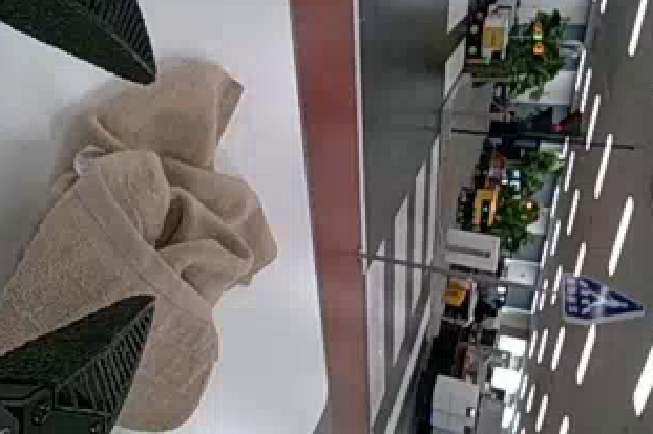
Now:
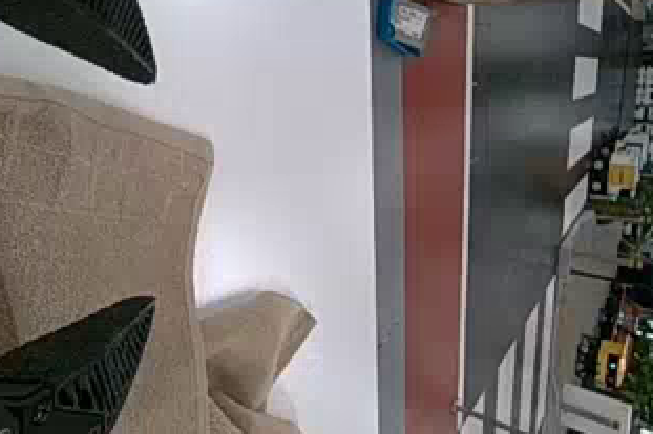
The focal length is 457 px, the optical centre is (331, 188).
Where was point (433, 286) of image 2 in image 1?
[333, 146]
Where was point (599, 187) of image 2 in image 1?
[474, 51]
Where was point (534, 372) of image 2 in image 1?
[423, 221]
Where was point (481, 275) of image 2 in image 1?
[376, 136]
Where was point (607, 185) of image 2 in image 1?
[481, 48]
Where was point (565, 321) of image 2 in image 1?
[448, 177]
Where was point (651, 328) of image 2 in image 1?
[515, 176]
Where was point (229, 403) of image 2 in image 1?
[176, 150]
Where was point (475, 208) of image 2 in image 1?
[366, 70]
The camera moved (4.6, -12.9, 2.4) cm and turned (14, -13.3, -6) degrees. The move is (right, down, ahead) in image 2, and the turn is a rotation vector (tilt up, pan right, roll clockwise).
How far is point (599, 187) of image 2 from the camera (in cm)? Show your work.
In image 1: (474, 51)
Lens distortion: small
With the camera's turn undone = (474, 51) rotated by (-14, 13.3, 6) degrees = (603, 181)
Disparity in y = 181 - 187 = -6 px, too small to triangulate
Depth by eye ≈ 795.0 cm
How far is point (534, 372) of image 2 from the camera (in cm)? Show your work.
In image 1: (423, 221)
Lens distortion: small
With the camera's turn undone = (423, 221) rotated by (-14, 13.3, 6) degrees = (539, 363)
Disparity in y = 363 - 372 = -9 px, too small to triangulate
Depth by eye ≈ 561.8 cm
